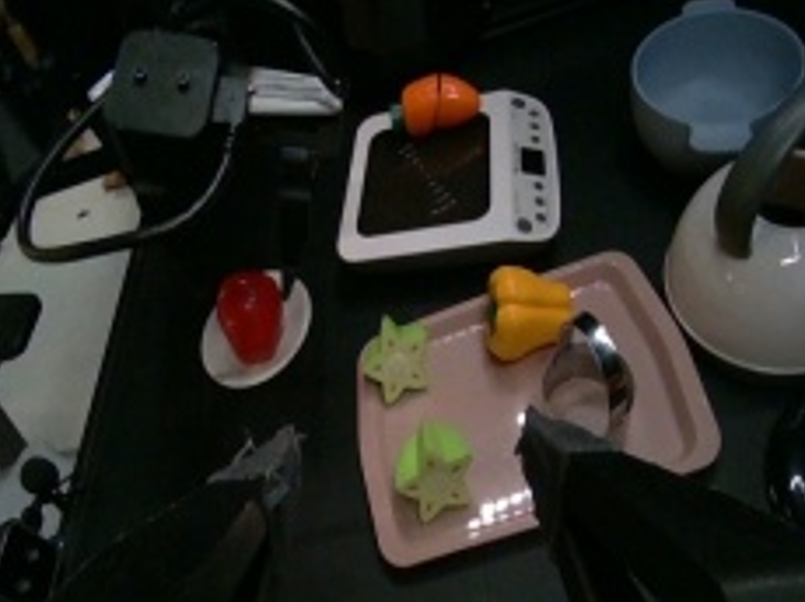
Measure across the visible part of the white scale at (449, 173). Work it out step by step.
Real size ~ 17.5 cm
Edge pixels: (349, 187), (555, 170)
Size in pixels = sqrt((555 - 349)**2 + (187 - 170)**2) = 207 px
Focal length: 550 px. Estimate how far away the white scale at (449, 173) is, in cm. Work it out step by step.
Depth = focal length * real size / size in pixels = 550 * 17.5 / 207 = 46.5 cm
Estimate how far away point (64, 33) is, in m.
0.739
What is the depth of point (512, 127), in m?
0.468
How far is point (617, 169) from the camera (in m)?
0.463
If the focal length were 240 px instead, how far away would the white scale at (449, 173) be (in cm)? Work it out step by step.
Depth = focal length * real size / size in pixels = 240 * 17.5 / 207 = 20.3 cm
